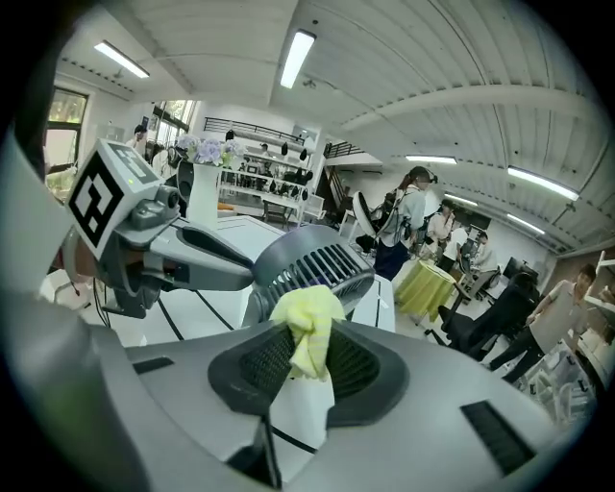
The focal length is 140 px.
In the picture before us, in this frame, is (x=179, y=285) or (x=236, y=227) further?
(x=236, y=227)

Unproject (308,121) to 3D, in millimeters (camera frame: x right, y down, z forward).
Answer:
(-40, -3228, 3022)

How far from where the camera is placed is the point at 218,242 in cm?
14.9

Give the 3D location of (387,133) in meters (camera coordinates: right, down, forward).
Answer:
(1.785, -2.656, 2.605)

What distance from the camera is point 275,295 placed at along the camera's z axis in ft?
0.43

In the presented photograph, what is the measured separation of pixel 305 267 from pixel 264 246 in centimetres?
42.9

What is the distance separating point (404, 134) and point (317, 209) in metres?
2.69

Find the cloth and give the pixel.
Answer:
[307, 327]

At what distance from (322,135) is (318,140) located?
0.20 meters

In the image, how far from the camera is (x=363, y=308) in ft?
1.16

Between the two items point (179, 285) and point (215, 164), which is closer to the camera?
point (179, 285)

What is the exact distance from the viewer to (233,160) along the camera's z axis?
0.35 meters

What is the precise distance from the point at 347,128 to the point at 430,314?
400.6 cm

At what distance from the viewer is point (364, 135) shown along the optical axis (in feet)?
10.32

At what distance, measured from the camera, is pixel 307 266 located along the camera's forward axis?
13.3 centimetres

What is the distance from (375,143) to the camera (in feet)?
10.99

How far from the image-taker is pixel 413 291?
4.525 feet

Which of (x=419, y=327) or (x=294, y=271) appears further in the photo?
(x=419, y=327)
